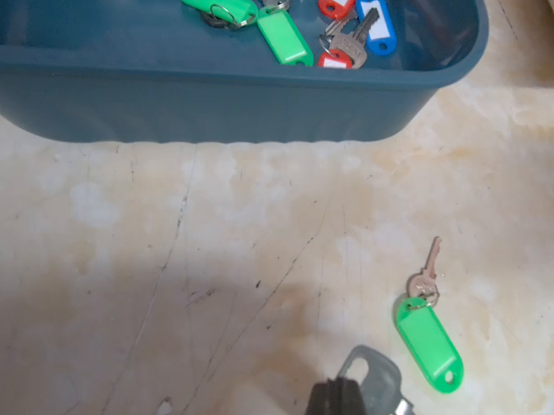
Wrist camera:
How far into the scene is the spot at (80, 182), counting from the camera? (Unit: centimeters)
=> 16.8 cm
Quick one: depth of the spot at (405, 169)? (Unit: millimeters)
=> 183 mm
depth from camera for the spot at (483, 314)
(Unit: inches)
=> 6.0 in
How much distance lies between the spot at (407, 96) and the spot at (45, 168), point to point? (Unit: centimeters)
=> 17.6 cm
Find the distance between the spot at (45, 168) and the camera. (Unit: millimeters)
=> 169 mm
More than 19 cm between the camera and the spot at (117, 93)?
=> no
